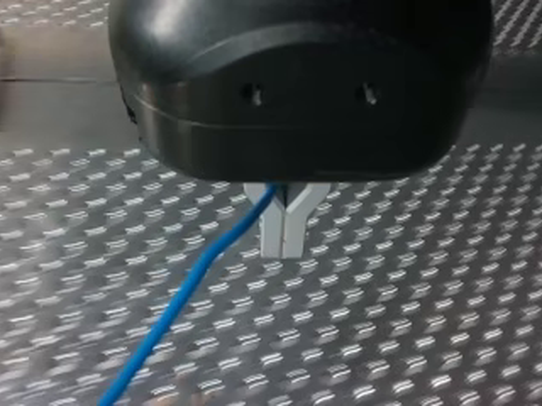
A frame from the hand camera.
Question: How far apart are pixel (522, 53) and pixel (485, 312) in real space, point to point? Tell me briefly.
Answer: Around 30.9 centimetres.

Question: Pixel (365, 205) is how far from the camera? Answer in a sentence.
Answer: Pixel (365, 205) sits about 31.7 centimetres away.

Question: Depth to pixel (485, 312), please. Tell me briefly.
Answer: 28.1 centimetres, roughly.

